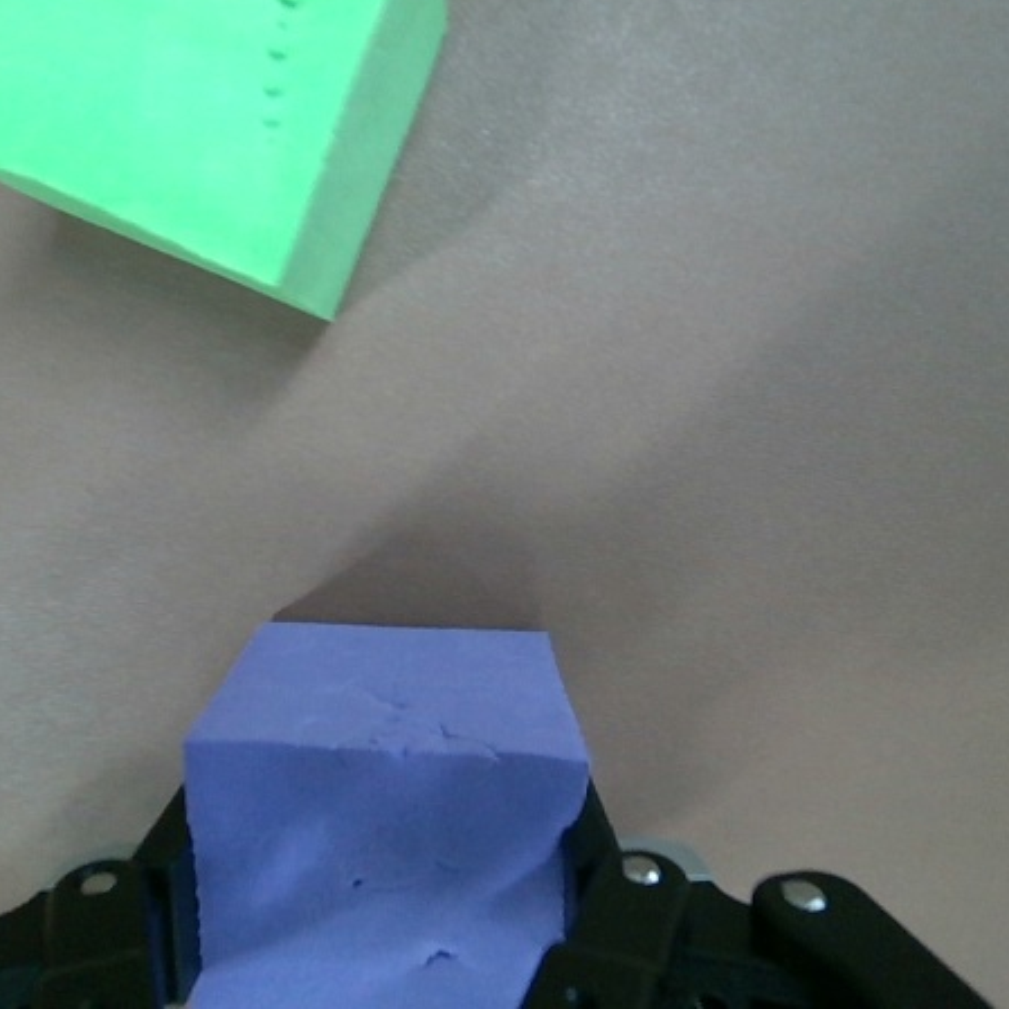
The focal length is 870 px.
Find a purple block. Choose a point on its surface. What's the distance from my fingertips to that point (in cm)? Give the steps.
Where the fingertips would meet: at (390, 790), depth ≈ 16.4 cm
Purple block: at (389, 774), depth ≈ 12.3 cm
Forward = object depth − fingertip depth = 12.3 − 16.4 = -4.1 cm
Right of the fingertips ≈ 0.3 cm
Down from the fingertips ≈ -1.7 cm
Distance = √(forward² + right² + down²) = √((-4.1)² + 0.3² + (-1.7)²) = 4.4 cm
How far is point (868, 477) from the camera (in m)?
0.180
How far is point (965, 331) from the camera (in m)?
0.177
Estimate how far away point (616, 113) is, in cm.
17.2
